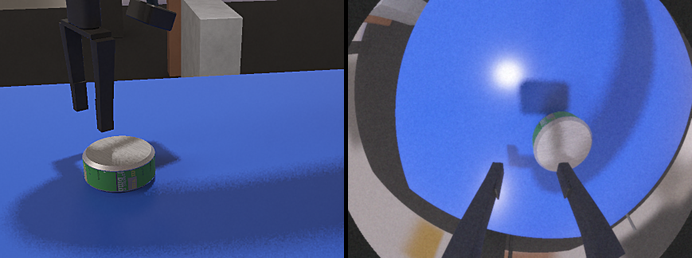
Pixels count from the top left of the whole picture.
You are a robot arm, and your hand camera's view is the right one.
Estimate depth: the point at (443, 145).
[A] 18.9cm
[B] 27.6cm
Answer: A
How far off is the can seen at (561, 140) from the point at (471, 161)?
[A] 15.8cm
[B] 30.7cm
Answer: A
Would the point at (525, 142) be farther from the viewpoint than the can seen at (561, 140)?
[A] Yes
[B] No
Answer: A
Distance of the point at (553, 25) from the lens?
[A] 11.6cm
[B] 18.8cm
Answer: A
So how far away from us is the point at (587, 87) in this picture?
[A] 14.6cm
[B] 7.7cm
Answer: A
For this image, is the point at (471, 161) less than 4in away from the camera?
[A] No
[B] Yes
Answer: A
